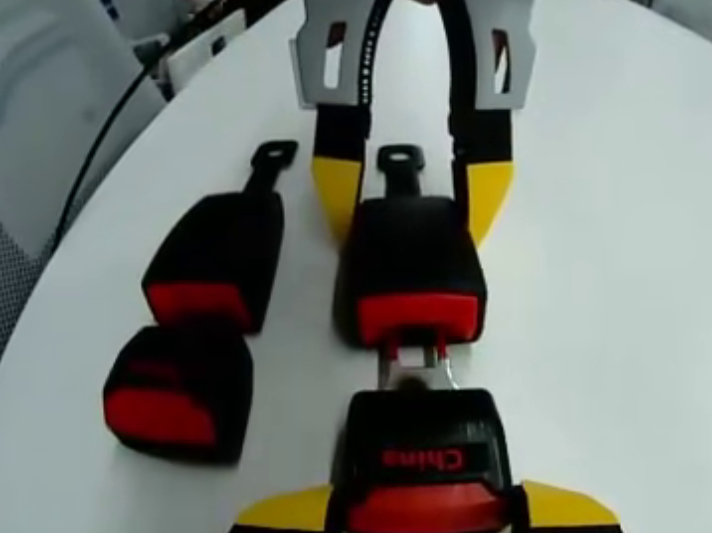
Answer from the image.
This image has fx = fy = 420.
Pixel (559, 404) from pixel (573, 362), distance (centimeters)? No need to be exact. Answer in JSON. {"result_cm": 2}
Compare the depth of pixel (297, 514) and pixel (62, 257); which is closer to the camera? Answer in JSON. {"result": "pixel (297, 514)"}
How much greater is the camera distance to pixel (573, 362) than to pixel (337, 468) (centimeters)? No need to be exact. Answer in JSON. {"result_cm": 2}
I want to know how far pixel (337, 468) is from pixel (162, 325). Give it in centimeters. No need to be exact. Answer in JSON. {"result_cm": 9}
